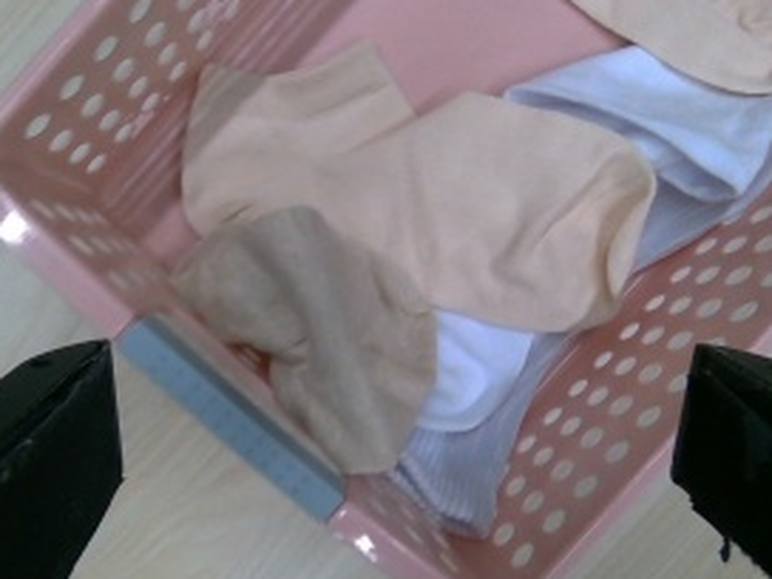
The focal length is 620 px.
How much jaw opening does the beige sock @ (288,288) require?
0.088 m
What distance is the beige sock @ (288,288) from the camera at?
0.194 m
